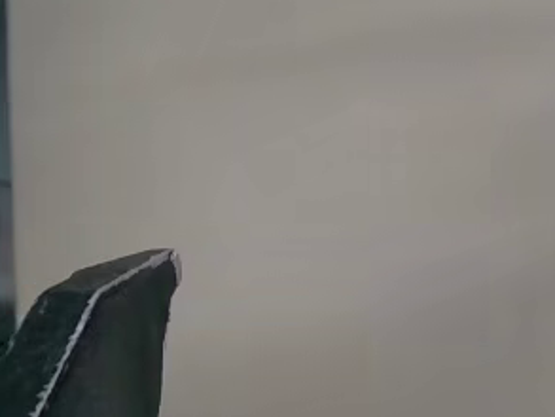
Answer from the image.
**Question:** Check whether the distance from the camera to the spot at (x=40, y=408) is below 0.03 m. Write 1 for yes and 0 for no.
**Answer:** 0

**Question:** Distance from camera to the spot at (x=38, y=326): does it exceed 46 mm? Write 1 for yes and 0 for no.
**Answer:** 1

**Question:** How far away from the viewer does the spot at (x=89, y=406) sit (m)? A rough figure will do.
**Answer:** 0.07 m.

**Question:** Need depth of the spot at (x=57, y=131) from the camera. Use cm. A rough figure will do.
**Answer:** 27 cm.

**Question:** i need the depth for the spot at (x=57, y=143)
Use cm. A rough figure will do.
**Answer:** Approximately 26 cm.

